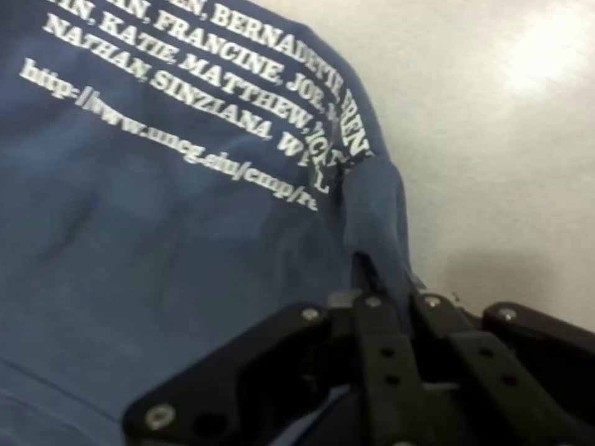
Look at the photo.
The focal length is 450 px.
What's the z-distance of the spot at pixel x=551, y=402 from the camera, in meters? 0.081 meters
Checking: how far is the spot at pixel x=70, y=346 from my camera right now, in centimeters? 25.6 centimeters
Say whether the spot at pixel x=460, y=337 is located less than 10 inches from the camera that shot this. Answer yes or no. yes
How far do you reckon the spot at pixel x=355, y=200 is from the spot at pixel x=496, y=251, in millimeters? 127 millimeters
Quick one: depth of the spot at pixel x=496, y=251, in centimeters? 25.9 centimeters
